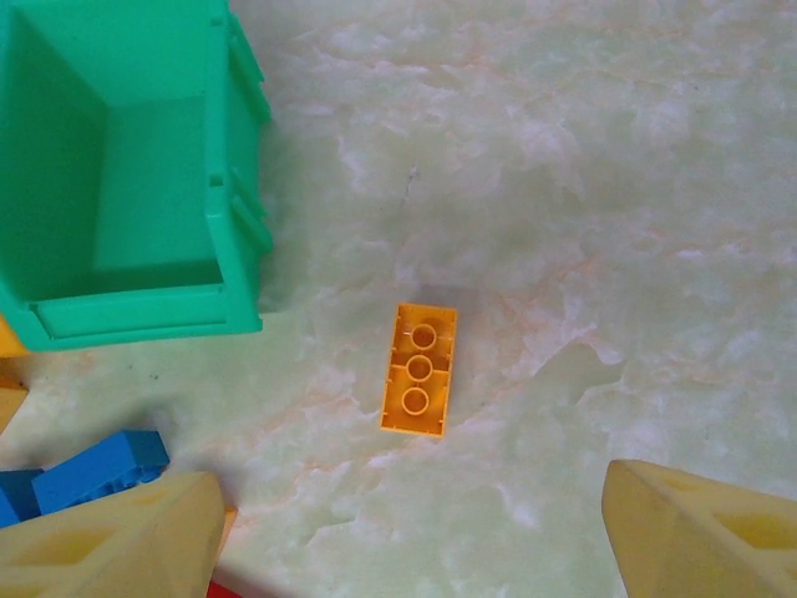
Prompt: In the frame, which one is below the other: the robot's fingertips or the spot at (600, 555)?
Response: The spot at (600, 555) appears below the robot's fingertips in the frame.

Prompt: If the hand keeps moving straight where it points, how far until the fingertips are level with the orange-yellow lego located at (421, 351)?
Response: Approximately 5.6 in.

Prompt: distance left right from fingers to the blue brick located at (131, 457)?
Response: 5.1 in left, more or less.

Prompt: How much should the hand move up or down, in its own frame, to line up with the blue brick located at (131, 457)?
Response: The TCP, moving up or down in the gripper's own frame to center on the blue brick located at (131, 457), needs to go 3.6 in down.

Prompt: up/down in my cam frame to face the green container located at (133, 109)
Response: Move up in the image.

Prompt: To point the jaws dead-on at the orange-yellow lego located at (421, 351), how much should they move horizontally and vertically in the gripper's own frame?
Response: The gripper should go 0.3 in right and 2.2 in down.

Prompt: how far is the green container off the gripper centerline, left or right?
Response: About 7.0 in left, I think.

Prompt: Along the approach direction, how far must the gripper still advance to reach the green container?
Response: 10.6 in ahead.

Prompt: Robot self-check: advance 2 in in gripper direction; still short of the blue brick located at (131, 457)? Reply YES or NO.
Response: YES

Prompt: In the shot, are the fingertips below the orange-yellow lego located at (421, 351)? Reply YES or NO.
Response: YES.

